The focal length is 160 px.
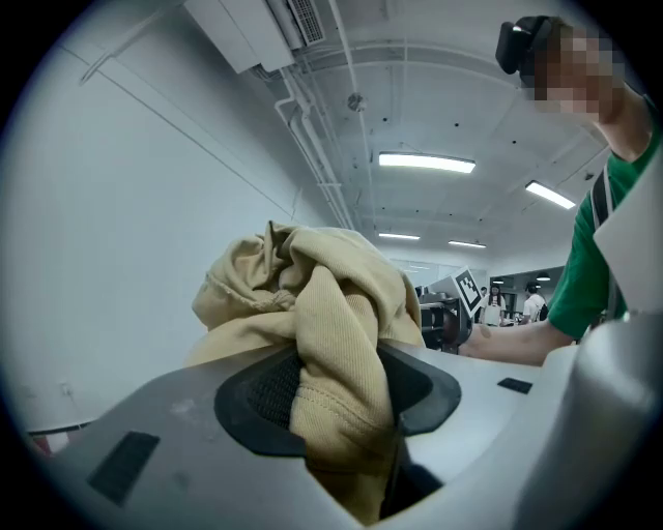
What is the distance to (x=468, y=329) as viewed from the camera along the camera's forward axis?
0.541 ft

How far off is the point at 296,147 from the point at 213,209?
68.69 inches

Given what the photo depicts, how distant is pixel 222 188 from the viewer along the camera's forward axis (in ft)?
3.700

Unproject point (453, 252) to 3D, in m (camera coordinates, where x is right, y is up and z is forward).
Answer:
(4.139, 0.429, 4.710)

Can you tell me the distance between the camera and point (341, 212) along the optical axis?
3267 millimetres

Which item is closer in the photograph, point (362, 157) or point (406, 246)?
point (362, 157)

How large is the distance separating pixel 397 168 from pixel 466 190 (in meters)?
1.775

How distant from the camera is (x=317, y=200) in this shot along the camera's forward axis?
10.163ft

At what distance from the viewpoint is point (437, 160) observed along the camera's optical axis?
1.419m

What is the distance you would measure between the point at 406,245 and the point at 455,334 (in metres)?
5.601

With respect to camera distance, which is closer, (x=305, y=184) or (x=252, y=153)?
(x=252, y=153)

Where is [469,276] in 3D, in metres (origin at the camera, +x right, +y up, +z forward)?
(0.216, -0.020, 0.205)

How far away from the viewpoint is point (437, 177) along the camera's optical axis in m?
2.687

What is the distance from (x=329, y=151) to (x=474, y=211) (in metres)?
4.167

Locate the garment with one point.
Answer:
[311, 299]

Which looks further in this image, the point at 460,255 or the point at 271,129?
the point at 460,255

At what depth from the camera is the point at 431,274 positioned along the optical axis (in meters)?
4.797

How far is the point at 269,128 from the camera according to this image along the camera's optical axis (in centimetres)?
147.5
